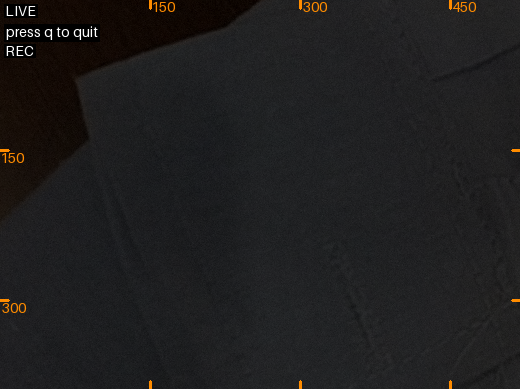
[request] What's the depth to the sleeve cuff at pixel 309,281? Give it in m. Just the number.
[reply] 0.094
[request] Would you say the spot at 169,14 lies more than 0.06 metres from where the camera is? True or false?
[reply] True.
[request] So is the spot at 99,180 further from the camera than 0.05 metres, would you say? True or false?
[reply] True.
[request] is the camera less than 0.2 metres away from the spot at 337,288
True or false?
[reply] True.
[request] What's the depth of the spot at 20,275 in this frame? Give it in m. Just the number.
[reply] 0.094
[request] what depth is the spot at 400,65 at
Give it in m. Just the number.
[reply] 0.099
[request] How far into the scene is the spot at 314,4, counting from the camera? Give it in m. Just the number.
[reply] 0.101
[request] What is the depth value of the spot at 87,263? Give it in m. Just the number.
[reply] 0.094
